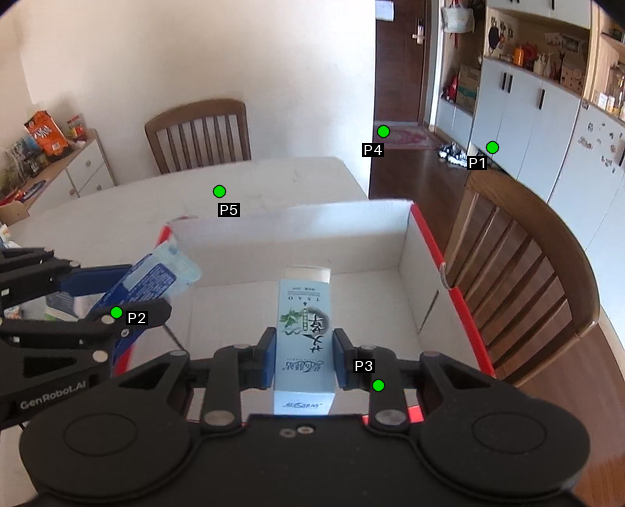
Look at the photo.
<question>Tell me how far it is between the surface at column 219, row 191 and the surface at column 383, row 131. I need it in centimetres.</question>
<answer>248.4</answer>
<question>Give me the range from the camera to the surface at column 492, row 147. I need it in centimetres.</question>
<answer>177.0</answer>
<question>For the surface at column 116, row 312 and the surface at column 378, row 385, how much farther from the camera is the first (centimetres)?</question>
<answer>5.7</answer>
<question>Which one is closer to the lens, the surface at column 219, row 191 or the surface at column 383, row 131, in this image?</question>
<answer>surface at column 219, row 191</answer>
